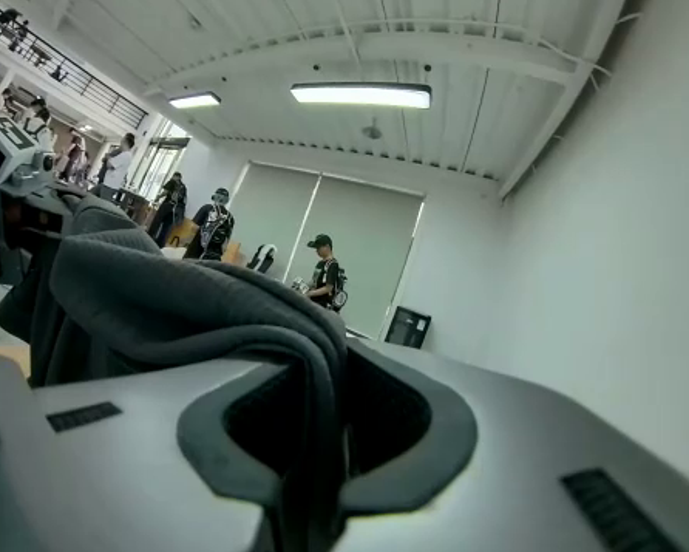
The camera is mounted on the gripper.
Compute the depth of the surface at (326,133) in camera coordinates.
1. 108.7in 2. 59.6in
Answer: 1
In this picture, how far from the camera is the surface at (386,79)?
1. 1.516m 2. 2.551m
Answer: 1
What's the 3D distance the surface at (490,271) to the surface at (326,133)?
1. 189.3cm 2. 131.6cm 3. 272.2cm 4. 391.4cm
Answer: 3
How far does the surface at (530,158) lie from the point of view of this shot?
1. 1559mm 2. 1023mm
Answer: 1
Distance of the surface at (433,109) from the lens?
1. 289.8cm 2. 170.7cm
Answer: 2
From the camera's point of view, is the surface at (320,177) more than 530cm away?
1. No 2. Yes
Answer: 1
